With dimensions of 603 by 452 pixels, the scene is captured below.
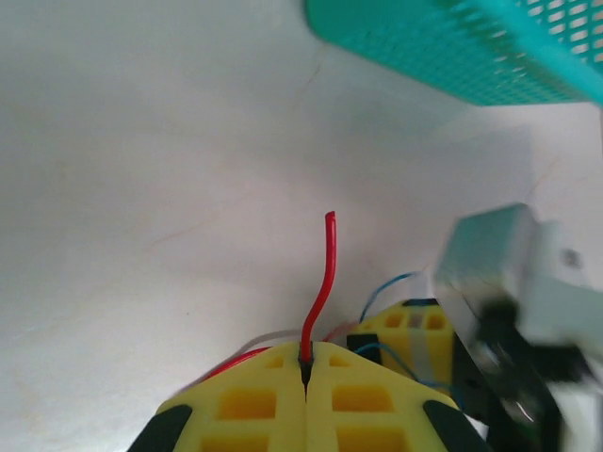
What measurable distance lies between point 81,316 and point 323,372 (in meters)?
0.11

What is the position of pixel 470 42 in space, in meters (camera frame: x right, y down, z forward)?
(0.083, -0.090, 0.180)

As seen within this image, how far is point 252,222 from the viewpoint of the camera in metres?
0.18

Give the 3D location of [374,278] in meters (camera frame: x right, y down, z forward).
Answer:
(0.046, 0.034, 0.236)

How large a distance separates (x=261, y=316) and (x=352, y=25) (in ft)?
0.51

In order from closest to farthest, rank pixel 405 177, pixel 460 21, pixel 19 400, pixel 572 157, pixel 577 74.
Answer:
1. pixel 19 400
2. pixel 460 21
3. pixel 577 74
4. pixel 405 177
5. pixel 572 157

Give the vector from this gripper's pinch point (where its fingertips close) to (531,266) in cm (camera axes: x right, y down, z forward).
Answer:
(5.8, -2.4, 0.1)

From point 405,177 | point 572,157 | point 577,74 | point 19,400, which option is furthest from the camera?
point 572,157

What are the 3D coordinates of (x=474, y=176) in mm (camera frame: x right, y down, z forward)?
(148, -42, 317)

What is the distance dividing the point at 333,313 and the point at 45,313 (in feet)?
0.46

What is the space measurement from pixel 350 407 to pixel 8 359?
0.403 feet

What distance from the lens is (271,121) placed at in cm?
19.5

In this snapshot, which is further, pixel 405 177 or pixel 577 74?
pixel 405 177

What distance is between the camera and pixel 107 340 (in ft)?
0.47

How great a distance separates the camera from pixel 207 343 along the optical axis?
0.17 metres

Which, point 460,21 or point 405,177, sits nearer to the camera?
point 460,21

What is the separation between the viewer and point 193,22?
0.561ft

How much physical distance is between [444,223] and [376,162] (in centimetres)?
8.5

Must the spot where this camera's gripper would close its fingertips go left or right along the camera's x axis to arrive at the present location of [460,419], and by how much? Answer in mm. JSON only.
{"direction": "right", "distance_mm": 24}

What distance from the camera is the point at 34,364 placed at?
130mm

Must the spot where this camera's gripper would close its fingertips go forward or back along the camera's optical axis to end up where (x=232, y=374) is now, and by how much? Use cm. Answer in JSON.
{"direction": "back", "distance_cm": 1.9}

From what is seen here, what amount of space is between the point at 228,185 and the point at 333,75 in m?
0.10

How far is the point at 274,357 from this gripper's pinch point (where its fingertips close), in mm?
14

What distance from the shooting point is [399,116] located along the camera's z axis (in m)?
0.26

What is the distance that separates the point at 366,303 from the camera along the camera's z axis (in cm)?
23.1

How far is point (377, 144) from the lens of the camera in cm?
24.4

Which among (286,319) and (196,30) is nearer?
(196,30)
